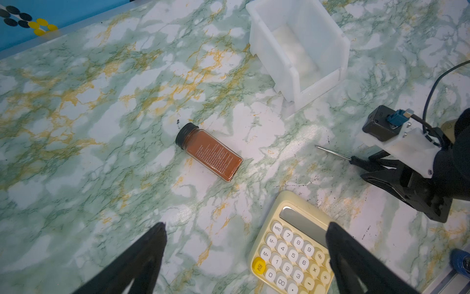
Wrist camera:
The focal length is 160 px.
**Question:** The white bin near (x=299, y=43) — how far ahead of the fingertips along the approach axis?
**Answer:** roughly 34.0 centimeters

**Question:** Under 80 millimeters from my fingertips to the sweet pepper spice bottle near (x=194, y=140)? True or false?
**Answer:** false

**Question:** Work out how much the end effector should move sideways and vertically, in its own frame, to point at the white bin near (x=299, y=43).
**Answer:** right 12.4 centimeters, up 9.6 centimeters

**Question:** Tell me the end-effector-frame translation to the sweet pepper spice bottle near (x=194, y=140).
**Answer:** left 7.3 centimeters, down 3.0 centimeters, forward 16.4 centimeters

